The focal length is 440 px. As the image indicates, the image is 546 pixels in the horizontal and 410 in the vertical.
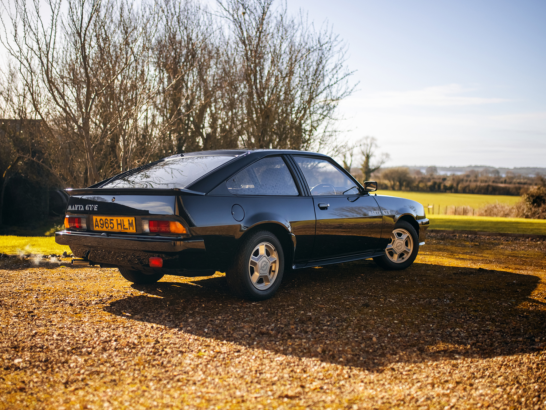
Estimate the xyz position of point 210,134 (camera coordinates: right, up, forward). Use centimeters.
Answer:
(-251, 286, 1799)

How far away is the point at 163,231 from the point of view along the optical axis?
3866 mm

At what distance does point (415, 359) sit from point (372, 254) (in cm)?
282

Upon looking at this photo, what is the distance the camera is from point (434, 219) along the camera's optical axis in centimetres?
1876

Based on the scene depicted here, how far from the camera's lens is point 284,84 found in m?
14.6

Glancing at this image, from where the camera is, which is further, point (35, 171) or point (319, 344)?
point (35, 171)

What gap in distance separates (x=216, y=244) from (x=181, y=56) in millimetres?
14182

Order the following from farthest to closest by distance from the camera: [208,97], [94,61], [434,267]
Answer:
1. [208,97]
2. [94,61]
3. [434,267]

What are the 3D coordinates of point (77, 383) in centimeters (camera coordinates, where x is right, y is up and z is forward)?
(-115, -104, 260)

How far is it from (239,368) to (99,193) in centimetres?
240

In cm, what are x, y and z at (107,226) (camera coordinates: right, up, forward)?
(-157, -20, 419)

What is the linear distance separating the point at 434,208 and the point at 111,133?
3401 cm

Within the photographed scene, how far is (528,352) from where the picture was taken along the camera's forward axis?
3.27 metres

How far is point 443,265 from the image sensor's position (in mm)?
7074

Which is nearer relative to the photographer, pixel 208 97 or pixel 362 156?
pixel 208 97

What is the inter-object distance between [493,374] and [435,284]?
8.85ft

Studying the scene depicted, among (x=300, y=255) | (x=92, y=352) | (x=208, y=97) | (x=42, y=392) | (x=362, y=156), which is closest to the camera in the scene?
(x=42, y=392)

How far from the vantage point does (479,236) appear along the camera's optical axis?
11.9 metres

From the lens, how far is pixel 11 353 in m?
3.04

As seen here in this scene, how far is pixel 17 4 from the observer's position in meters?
7.57

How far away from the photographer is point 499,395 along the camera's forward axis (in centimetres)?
258

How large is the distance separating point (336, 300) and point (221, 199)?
1600 mm

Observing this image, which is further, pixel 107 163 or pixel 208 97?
pixel 208 97
